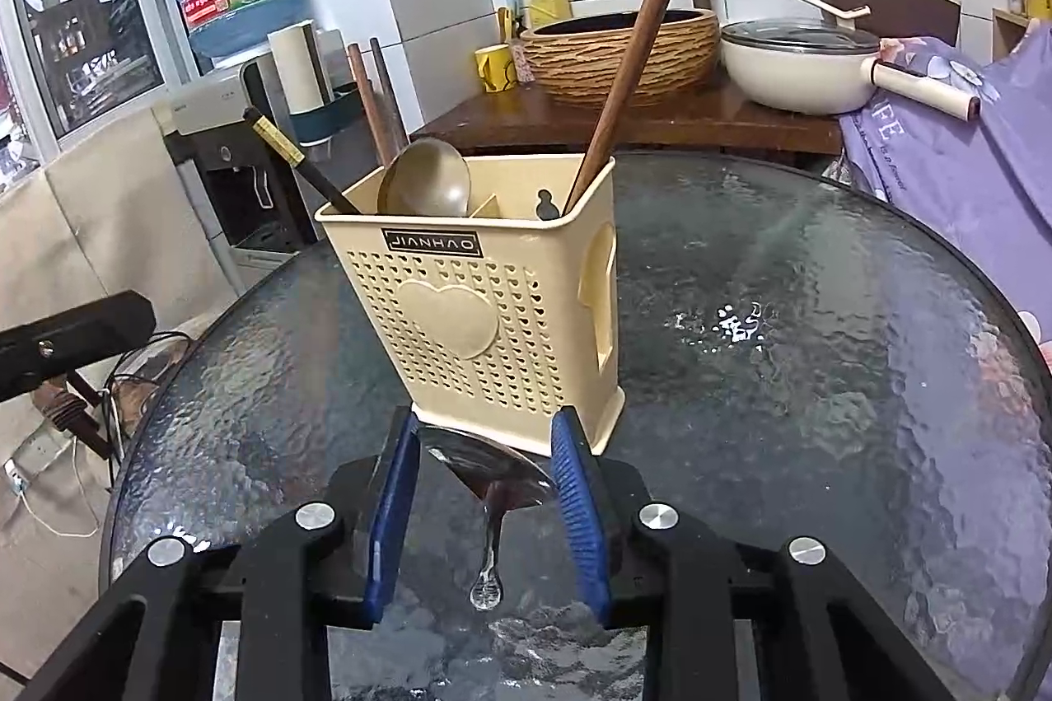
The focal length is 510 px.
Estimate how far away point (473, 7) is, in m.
1.124
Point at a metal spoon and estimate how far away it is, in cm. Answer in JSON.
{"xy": [426, 179], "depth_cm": 24.7}
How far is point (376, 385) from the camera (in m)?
0.378
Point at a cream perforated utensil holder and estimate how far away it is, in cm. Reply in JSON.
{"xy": [490, 310], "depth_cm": 23.5}
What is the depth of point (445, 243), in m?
0.222
